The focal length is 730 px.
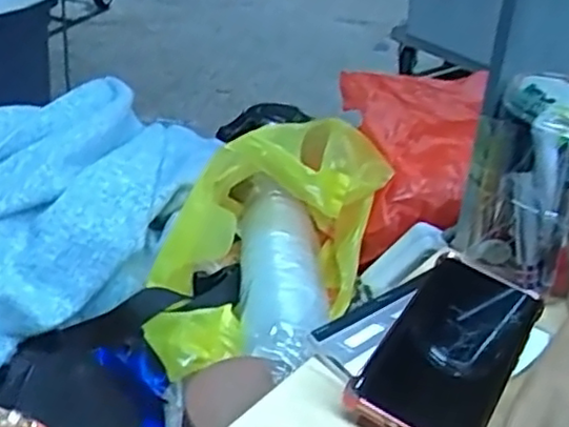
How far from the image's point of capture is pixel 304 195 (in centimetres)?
60.1

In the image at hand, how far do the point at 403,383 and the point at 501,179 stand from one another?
0.210 metres

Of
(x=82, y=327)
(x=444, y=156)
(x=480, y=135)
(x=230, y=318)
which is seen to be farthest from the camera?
(x=444, y=156)

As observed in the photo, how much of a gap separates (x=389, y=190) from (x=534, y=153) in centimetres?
20.1

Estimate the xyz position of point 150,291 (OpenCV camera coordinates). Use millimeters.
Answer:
(-111, 65, 605)

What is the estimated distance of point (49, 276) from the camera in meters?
0.614

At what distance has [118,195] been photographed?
0.647 m

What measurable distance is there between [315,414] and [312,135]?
306 mm

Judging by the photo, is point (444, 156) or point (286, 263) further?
point (444, 156)

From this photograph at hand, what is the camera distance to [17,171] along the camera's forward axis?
62.9 centimetres

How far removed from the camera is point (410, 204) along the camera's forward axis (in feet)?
2.197

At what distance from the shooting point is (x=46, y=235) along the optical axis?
61.5 cm

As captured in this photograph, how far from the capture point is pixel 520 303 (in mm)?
544

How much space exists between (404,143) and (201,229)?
0.954 ft

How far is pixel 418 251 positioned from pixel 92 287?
0.285 metres

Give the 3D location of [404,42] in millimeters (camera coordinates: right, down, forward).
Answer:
(401, -572, 2437)

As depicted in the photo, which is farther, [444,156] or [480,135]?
[444,156]

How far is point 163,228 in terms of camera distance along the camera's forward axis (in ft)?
2.291

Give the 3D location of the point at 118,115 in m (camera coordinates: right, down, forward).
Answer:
(-0.161, -0.095, 0.703)

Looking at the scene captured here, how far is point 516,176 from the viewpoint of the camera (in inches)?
19.46

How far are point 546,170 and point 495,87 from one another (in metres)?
0.066

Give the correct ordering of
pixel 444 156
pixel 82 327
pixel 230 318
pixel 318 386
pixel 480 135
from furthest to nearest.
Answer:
pixel 444 156, pixel 82 327, pixel 230 318, pixel 480 135, pixel 318 386
